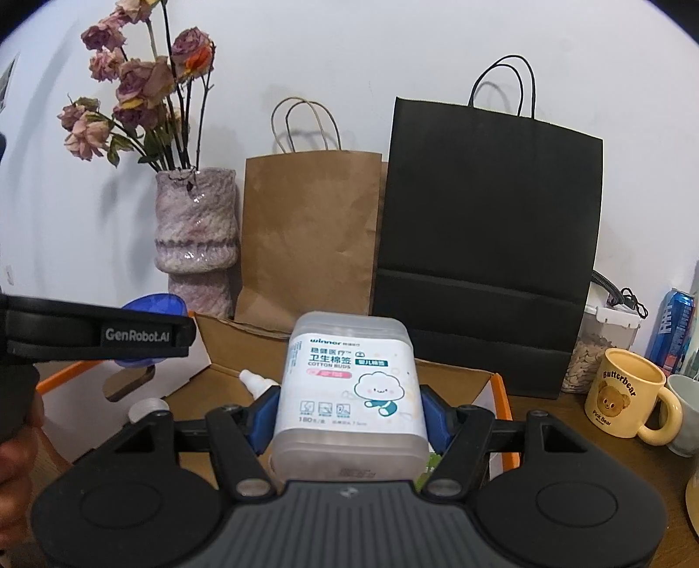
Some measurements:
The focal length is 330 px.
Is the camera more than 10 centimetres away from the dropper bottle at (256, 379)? Yes.
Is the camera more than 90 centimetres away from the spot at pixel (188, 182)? No.
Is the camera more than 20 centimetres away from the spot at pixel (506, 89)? Yes.
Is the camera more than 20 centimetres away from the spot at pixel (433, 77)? Yes.
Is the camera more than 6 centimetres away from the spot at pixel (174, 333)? Yes.
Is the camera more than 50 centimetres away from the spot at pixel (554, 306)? No.
